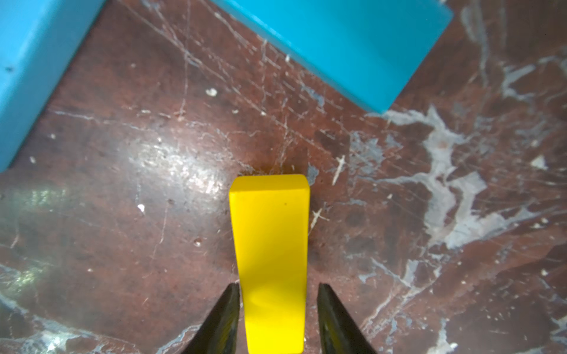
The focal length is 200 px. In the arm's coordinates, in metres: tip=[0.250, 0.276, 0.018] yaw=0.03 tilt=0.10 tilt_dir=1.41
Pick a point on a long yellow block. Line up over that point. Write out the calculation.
Long yellow block: pixel (268, 199)
Spot straight below the gripper: (279, 290)
Error right in the image ≈ -0.005 m
Error up in the image ≈ 0.048 m
Image right, in the arm's axes = (cos(yaw), sin(yaw)) = (cos(0.03), sin(0.03)) = (1.000, 0.030)
Image up, in the arm's axes = (-sin(yaw), cos(yaw)) = (-0.030, 1.000)
Move = error right × image right + error up × image up = -0.005 × (1.000, 0.030) + 0.048 × (-0.030, 1.000) = (-0.006, 0.048) m
New position = tip + move = (0.250, 0.276) + (-0.006, 0.048) = (0.244, 0.324) m
Length of the move = √((-0.006)² + 0.048²) = 0.048 m
Already lined up (within 0.02 m)? 0.048 ≥ 0.02, so no
